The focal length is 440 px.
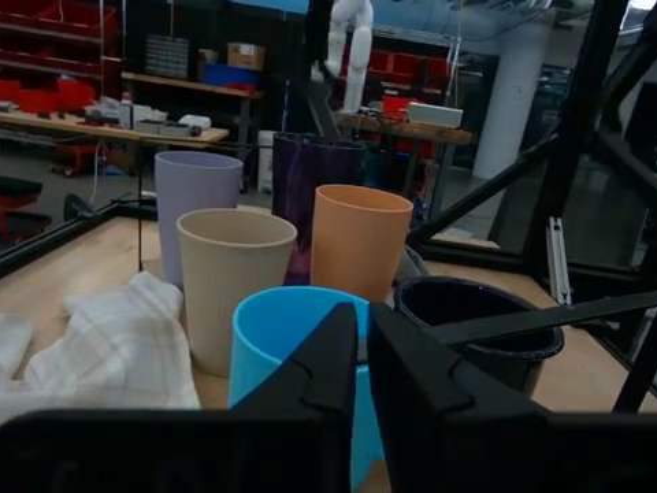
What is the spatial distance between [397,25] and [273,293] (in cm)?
515.2

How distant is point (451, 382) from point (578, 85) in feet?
2.557

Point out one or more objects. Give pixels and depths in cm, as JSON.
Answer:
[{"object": "blue cup", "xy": [271, 326], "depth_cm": 25.9}]

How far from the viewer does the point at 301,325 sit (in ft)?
0.880

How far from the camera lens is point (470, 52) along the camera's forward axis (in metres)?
4.820

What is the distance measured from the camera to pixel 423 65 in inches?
162.13

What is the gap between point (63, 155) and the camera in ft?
12.845

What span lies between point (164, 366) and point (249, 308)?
0.351ft

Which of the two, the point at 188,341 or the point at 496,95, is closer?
the point at 188,341

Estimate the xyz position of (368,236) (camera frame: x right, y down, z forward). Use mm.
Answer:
(29, -7, 321)

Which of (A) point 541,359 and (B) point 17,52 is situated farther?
(B) point 17,52

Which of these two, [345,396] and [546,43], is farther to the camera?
[546,43]

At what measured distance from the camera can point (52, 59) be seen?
4.159 metres

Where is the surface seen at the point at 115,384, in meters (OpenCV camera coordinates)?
(-0.131, 0.085, 0.271)

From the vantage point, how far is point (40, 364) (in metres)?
0.330

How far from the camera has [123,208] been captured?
30.67 inches

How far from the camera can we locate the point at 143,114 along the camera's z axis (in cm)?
248.2

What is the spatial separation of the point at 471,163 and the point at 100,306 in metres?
5.313
